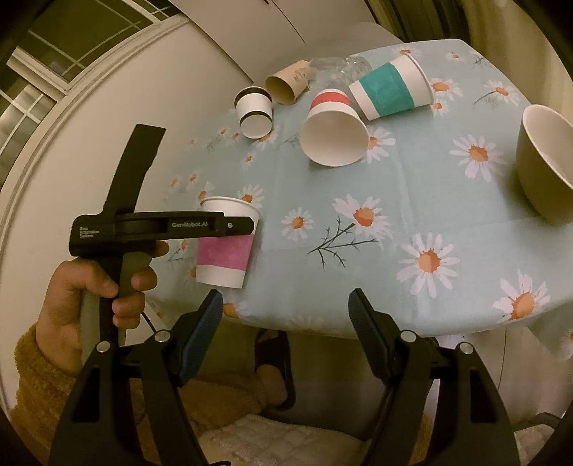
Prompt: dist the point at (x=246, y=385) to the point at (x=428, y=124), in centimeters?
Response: Roughly 61.8 cm

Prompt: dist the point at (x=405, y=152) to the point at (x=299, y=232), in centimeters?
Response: Roughly 14.7 cm

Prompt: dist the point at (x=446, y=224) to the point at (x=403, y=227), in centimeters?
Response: Roughly 4.1 cm

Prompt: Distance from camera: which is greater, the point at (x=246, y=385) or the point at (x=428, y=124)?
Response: The point at (x=246, y=385)

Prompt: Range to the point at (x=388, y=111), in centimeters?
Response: Roughly 20.8 cm

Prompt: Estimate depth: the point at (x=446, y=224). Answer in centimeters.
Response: Roughly 15.2 cm

